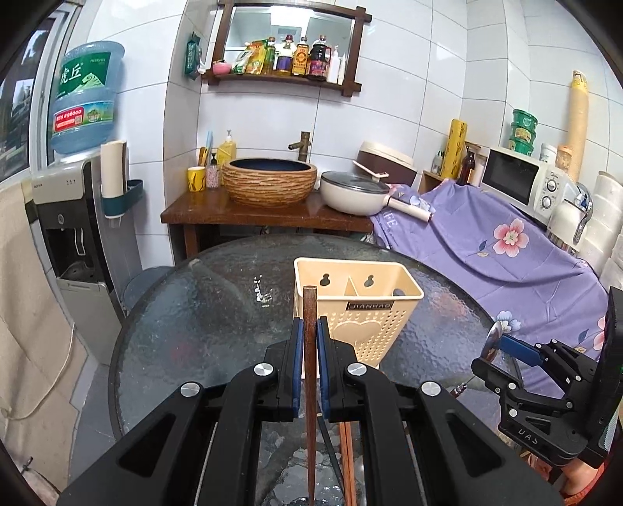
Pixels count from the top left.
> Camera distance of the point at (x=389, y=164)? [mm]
around 969 mm
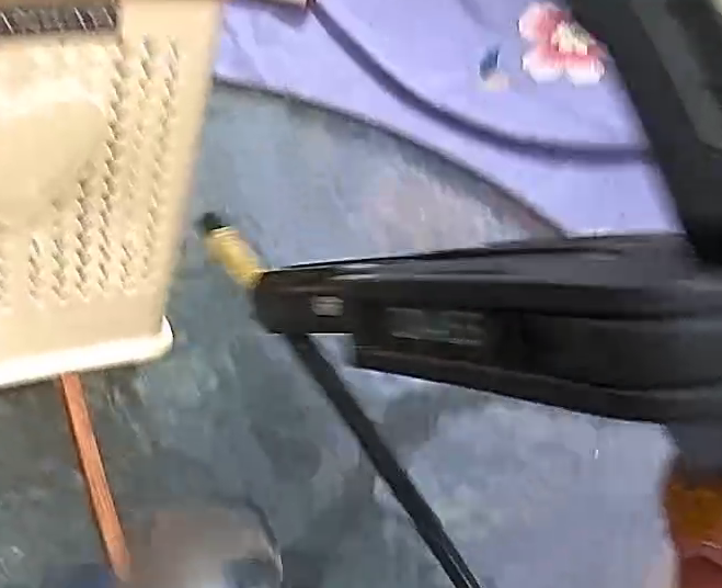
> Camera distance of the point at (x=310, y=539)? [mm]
around 219 mm
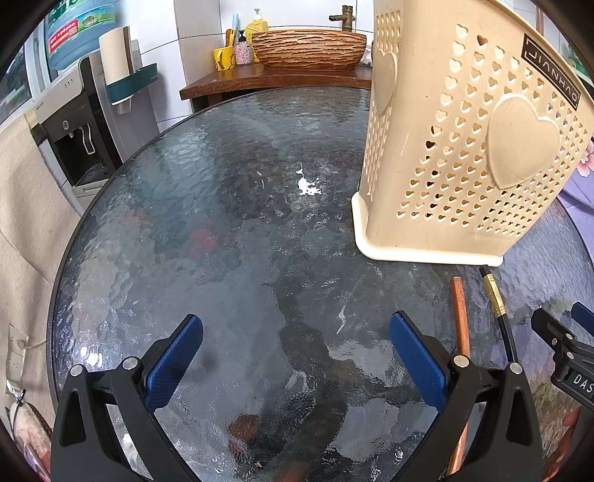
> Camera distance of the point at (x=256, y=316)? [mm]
around 118 mm
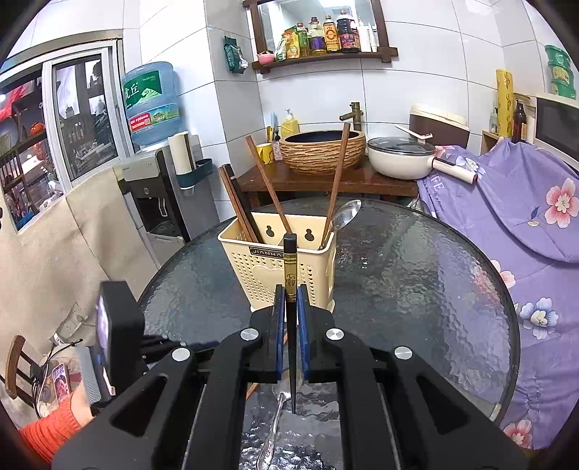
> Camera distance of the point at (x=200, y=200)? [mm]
around 1019 mm
